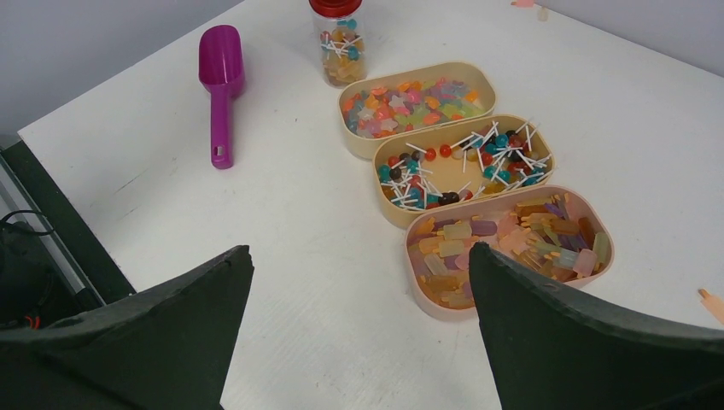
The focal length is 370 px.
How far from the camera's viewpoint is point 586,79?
50.5 cm

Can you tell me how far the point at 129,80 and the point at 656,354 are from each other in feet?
2.231

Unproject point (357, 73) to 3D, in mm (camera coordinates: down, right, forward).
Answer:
(-186, -7, 507)

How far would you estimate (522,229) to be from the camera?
1.239 ft

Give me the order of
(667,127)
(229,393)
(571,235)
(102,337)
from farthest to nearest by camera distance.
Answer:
(667,127) → (571,235) → (229,393) → (102,337)

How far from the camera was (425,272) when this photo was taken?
1.152 feet

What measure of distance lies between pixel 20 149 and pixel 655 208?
0.821 metres

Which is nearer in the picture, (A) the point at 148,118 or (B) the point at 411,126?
(B) the point at 411,126

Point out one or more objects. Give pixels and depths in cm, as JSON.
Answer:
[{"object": "tray rims", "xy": [410, 256], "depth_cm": 35.7}]

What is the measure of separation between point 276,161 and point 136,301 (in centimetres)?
38.6

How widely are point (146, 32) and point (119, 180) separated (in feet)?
1.017

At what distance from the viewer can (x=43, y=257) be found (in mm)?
410

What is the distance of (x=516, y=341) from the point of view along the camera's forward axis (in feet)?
0.343

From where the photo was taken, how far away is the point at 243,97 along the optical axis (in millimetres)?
524

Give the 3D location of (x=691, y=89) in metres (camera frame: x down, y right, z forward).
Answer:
(-0.158, 0.436, 0.484)

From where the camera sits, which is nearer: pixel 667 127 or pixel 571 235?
pixel 571 235

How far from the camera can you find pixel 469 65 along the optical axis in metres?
0.466

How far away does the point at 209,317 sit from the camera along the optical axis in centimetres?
10.7
